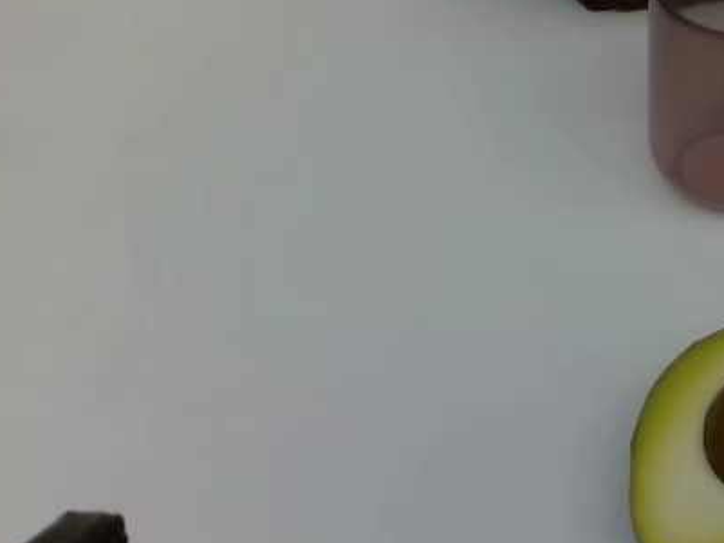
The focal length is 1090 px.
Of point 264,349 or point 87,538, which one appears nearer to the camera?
point 87,538

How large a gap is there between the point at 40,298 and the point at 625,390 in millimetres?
210

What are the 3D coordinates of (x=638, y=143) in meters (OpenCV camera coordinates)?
(0.103, -0.048, 0.402)

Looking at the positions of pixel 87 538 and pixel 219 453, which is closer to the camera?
pixel 87 538

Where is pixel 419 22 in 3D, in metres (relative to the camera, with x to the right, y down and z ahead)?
(0.024, -0.104, 0.456)

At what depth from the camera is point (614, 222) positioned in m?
0.384

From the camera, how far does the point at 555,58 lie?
0.433 metres

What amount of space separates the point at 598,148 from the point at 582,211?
3.0 cm

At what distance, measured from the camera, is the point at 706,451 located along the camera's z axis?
28.9 cm

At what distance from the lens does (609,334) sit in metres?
0.358

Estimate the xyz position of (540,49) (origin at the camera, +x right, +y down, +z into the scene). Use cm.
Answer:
(7.2, -8.9, 43.7)

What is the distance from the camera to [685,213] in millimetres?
381

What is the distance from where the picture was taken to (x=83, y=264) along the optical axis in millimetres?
412

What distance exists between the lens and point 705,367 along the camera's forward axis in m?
0.303

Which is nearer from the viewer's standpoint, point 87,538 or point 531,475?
point 87,538

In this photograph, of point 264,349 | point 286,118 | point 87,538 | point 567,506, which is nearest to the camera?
point 87,538

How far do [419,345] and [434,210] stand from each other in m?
0.057

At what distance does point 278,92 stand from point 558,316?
0.507 feet

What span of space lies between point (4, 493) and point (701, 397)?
22.0cm

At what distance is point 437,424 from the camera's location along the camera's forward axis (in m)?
0.351

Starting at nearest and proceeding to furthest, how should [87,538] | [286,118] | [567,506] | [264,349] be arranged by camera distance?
[87,538], [567,506], [264,349], [286,118]

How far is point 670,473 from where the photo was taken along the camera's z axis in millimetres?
291

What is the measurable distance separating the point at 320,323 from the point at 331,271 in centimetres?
2.2
